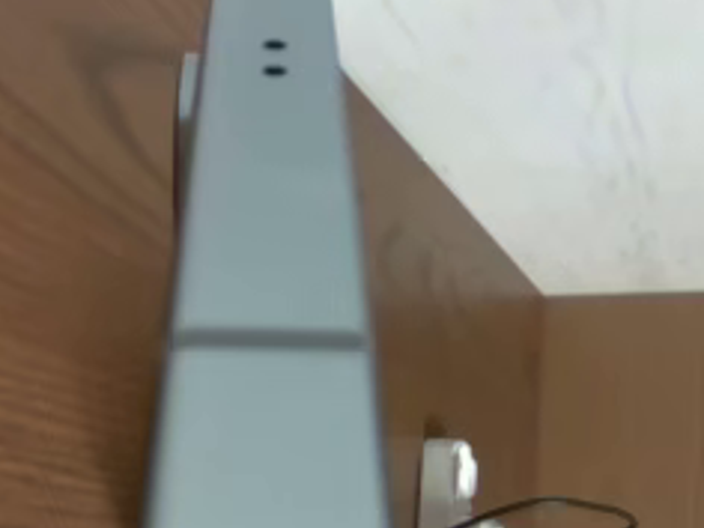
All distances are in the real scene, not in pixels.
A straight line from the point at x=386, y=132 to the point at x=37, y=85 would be 373 mm long.
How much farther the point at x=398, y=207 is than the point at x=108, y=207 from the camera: 326 mm.
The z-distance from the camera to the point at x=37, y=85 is 341 mm.
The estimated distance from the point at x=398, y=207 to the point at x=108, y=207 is 350 mm.
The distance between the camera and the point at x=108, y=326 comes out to 378 mm.
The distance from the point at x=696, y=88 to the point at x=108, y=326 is 412 mm.
